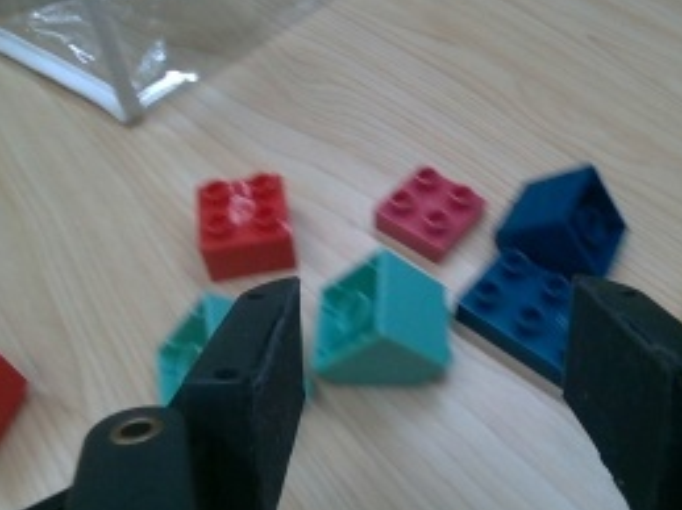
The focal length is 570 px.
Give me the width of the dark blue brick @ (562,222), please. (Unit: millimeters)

40 mm

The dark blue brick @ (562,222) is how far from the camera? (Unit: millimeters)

186 mm

